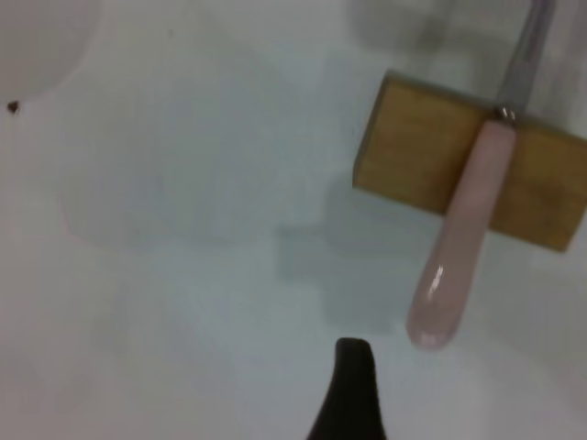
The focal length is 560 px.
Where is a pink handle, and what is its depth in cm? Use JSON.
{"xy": [441, 297], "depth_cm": 14.9}
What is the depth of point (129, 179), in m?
0.198
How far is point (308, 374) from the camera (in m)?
0.209
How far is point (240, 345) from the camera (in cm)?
20.9
